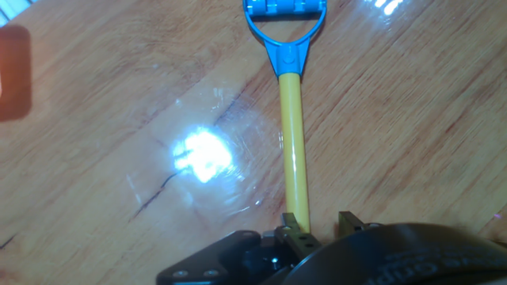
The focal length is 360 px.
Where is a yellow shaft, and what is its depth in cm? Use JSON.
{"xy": [295, 161], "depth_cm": 31.6}
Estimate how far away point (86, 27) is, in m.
0.345
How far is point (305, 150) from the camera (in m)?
0.324
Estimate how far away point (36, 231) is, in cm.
31.8
